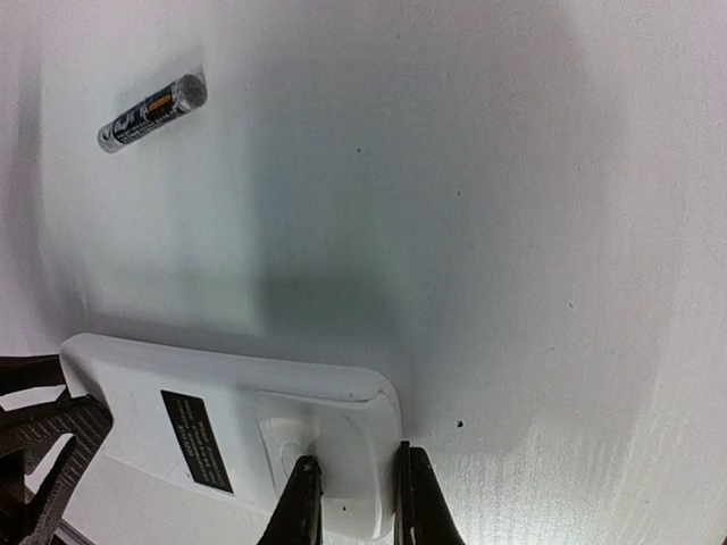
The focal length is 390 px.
Q1. So if I just push forward from here, do I pass within 26 millimeters of the black label at [187, 413]? True or false?
A1. false

Q2. tcp to the battery at [185, 93] along the approach axis, how far
A2. 24 millimeters

Q3. Could you work out how far sideways the hand has to go to line up with the battery at [185, 93]?
A3. 36 millimeters left

Q4. vertical gripper-frame offset to the battery at [185, 93]?
A4. 91 millimeters up

